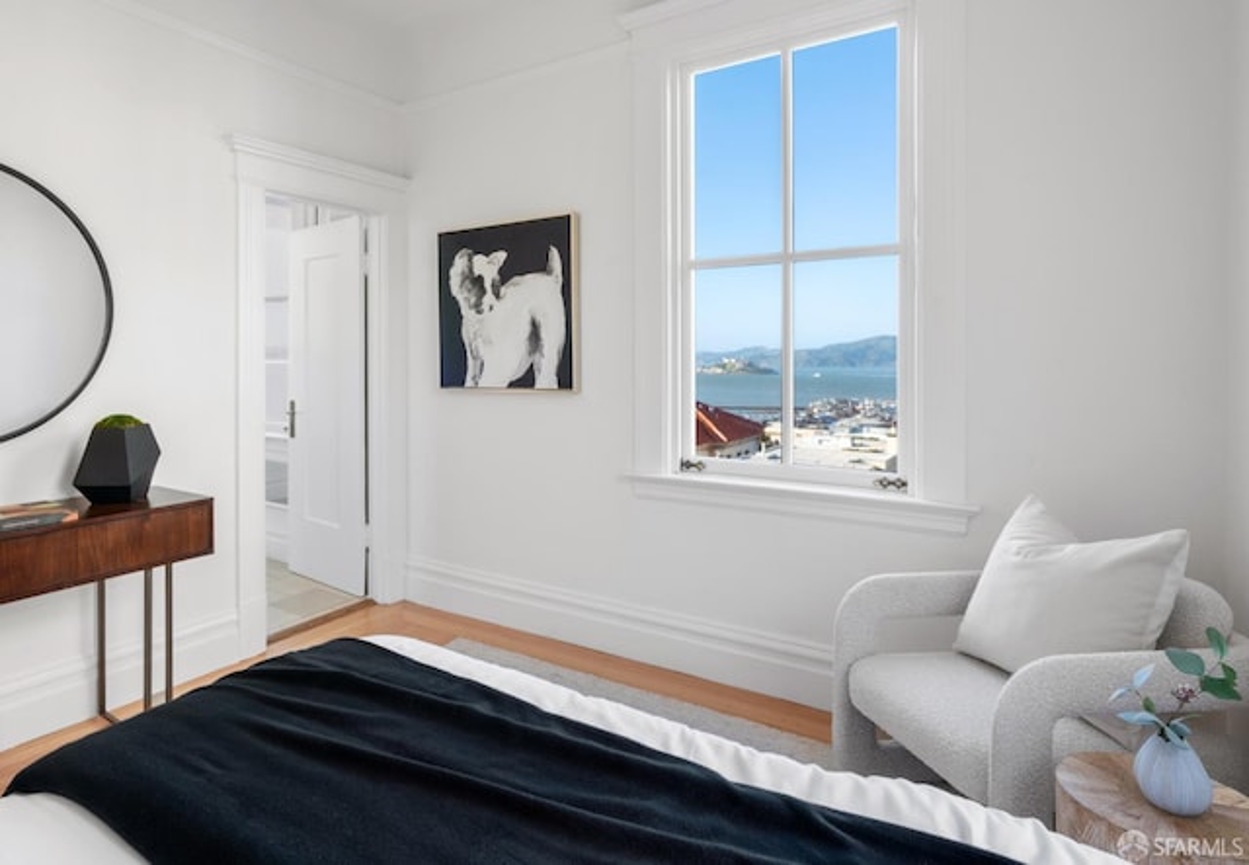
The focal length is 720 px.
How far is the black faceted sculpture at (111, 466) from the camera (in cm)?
242.8
